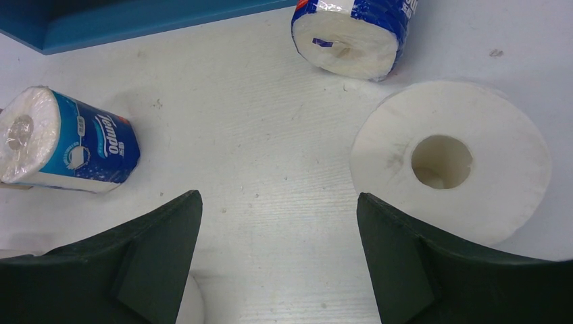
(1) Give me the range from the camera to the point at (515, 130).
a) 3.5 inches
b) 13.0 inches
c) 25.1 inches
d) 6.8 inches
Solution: d
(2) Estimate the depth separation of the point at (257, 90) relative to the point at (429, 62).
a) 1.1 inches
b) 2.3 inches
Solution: b
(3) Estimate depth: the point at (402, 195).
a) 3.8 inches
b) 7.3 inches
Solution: b
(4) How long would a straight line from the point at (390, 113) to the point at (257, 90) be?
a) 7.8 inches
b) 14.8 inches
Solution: a
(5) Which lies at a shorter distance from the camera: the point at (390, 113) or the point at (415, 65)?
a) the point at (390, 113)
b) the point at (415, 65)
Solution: a
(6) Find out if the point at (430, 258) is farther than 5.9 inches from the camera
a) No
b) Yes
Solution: a
